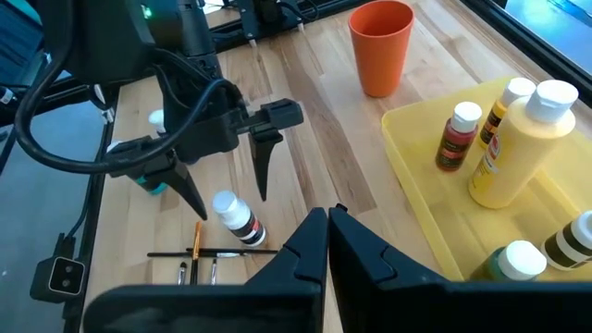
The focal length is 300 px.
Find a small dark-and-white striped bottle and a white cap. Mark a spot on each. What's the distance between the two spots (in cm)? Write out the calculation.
Small dark-and-white striped bottle: at (566, 249), depth ≈ 27.8 cm
White cap: at (553, 97), depth ≈ 22.9 cm
Offset across the image ≈ 14.1 cm
Depth offset = 27.8 - 22.9 = 4.9 cm
Total distance = √(offset across the image² + depth offset²) = √(14.1² + 4.9²) = 14.9 cm
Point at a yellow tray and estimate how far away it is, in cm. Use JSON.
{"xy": [467, 229], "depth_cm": 34.6}
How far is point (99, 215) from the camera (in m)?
0.463
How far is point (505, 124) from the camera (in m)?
0.268
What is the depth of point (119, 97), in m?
0.629
